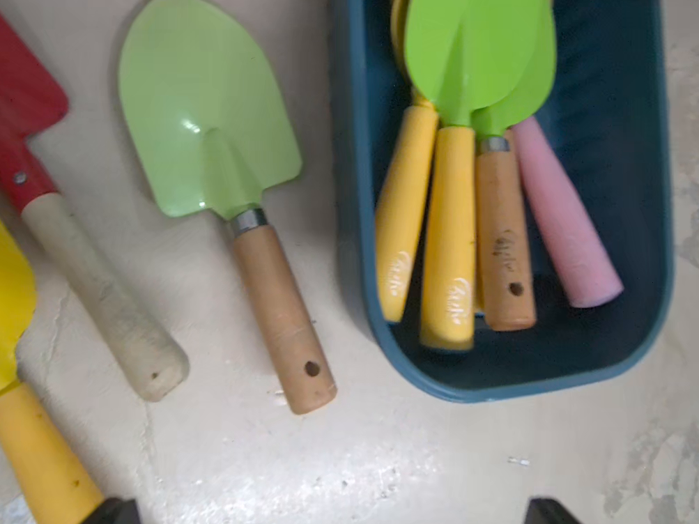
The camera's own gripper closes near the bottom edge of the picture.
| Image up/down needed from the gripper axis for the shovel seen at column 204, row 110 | up |
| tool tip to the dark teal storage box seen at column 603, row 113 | 249 mm |
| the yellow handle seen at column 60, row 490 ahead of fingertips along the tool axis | 60 mm |
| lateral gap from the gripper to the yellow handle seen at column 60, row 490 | left by 105 mm |
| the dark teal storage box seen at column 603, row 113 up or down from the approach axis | up |
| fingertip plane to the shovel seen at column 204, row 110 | 163 mm |
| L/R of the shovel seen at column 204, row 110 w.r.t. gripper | left |
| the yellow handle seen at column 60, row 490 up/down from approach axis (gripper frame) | down by 69 mm |
